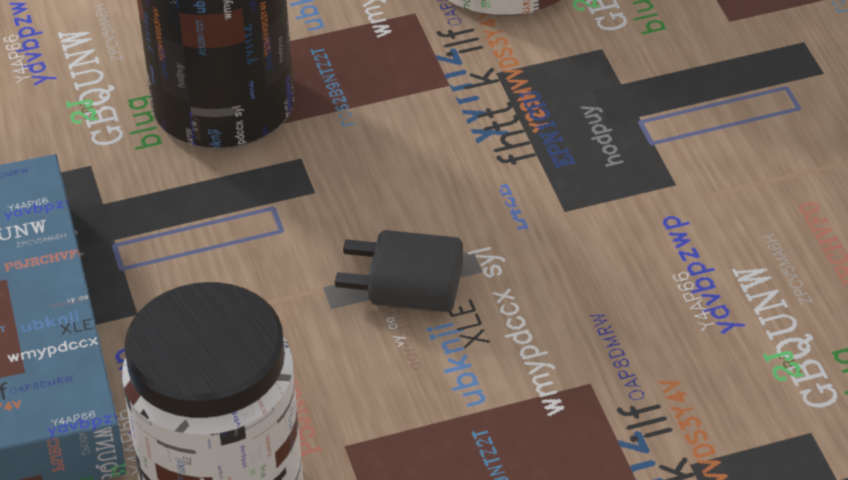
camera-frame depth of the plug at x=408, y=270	118 centimeters
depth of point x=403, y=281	118 centimeters
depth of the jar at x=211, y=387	102 centimeters
